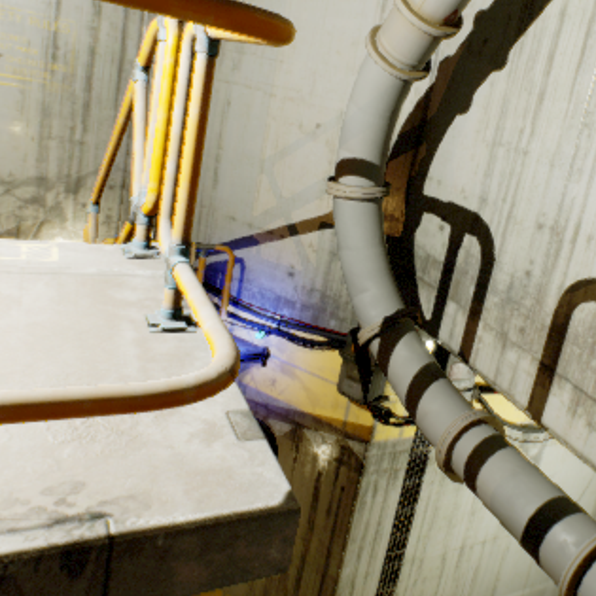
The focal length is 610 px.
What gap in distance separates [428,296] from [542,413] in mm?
1935

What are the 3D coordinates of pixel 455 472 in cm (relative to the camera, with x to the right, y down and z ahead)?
(135, 145, 514)

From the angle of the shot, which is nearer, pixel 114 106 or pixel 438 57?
pixel 438 57

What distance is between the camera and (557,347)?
15.4 feet

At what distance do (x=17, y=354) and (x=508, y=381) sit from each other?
13.3ft

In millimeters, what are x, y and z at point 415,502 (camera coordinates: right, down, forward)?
(1664, 2765, 8482)

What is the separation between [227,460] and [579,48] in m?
4.27

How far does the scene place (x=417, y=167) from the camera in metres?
6.66

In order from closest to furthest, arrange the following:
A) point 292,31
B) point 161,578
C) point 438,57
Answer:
point 292,31 → point 161,578 → point 438,57

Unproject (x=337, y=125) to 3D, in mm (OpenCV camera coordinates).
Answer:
(500, -2085, 7139)

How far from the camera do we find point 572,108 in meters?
4.51

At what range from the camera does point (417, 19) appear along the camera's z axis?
4.50 m

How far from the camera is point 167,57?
312cm

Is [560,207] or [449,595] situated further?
[449,595]

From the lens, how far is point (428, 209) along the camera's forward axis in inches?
254

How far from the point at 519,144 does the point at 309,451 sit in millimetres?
5037

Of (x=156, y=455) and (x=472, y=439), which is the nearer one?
(x=156, y=455)

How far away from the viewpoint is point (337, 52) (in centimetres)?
694

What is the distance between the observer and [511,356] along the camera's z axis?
521cm

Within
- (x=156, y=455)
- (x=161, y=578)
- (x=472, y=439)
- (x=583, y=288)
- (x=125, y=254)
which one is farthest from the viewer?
(x=472, y=439)

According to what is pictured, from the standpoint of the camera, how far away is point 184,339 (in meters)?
2.77

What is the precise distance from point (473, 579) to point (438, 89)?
7620 millimetres

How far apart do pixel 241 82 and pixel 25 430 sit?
6.58 m
